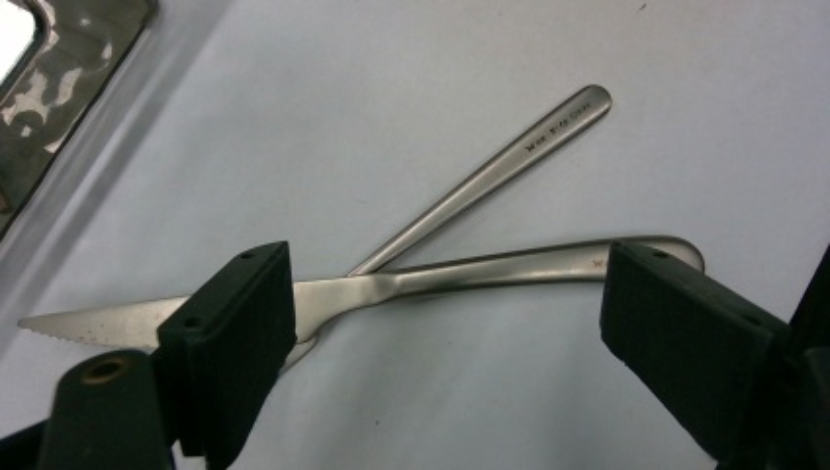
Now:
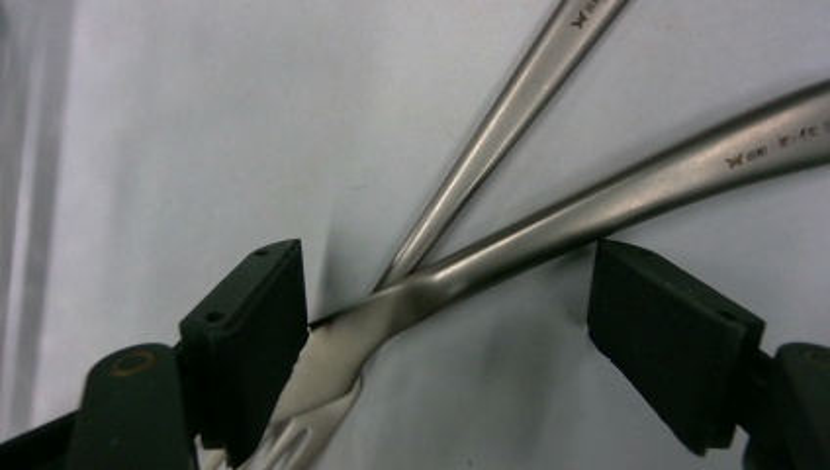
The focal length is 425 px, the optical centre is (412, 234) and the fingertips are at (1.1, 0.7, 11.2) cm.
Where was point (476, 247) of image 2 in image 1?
[429, 266]
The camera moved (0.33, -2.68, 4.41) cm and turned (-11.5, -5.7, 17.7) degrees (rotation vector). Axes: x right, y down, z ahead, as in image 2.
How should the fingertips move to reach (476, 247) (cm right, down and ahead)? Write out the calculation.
Match in image 1: (429, 266)
Lens distortion: small
With the camera's turn undone = (429, 266) rotated by (11.5, 5.7, -17.7) degrees = (467, 168)
Parallax in y = 168 - 247 = -79 px
Pixels from centre = 168 - 234 = -66 px
Depth = (focal length * move down - pixels from centre * move ahead) / parallax = (425 * (-2.68) - (-66) * 4.41) / (-79) = (-1139 - (-291.06)) / (-79) = -847.94 / (-79) = 10.7 cm
Right of the camera = (x - centre x) * depth / focal length = (476 - 412) * 10.7 / 425 = 1.6 cm
Down from the camera = (y - centre y) * depth / focal length = (247 - 234) * 10.7 / 425 = 0.3 cm
Offset = (right, down, depth) - fingertips = (1.6, 0.3, 10.7) - (1.1, 0.7, 11.2) = (0.5, -0.4, -0.5) cm
Between the fingers? yes
